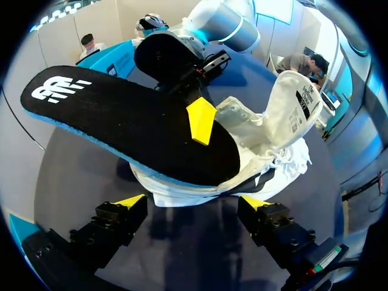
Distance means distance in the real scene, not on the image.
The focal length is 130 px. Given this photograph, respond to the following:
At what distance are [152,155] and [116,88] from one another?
0.055 metres

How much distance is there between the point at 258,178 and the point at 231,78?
14.36 inches

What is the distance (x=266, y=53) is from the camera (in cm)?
125.3

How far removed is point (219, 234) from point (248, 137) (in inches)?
5.71

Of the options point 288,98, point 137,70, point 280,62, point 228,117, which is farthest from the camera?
point 280,62

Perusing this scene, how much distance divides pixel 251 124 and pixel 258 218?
105 millimetres

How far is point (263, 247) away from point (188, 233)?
0.124 metres

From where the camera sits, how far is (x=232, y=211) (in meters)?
0.172

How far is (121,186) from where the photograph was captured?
0.193 metres

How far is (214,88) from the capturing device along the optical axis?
1.096 feet

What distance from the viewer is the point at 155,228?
0.159m

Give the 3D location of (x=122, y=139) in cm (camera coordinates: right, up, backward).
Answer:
(-4.3, 0.5, -6.9)

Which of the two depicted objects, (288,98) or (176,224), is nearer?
(288,98)

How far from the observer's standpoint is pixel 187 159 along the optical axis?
0.099 meters

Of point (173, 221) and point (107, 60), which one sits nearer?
point (173, 221)

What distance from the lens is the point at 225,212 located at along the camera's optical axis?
172 mm

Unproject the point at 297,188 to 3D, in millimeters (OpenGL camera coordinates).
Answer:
(206, -78, -180)

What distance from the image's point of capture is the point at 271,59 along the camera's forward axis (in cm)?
122.5

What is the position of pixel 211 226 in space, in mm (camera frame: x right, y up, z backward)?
(28, -114, -162)

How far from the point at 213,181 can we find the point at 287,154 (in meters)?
0.100

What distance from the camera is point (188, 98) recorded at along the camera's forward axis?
0.421 ft

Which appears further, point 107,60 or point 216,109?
point 107,60

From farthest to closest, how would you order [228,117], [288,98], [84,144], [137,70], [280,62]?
[280,62] > [137,70] > [84,144] > [228,117] > [288,98]
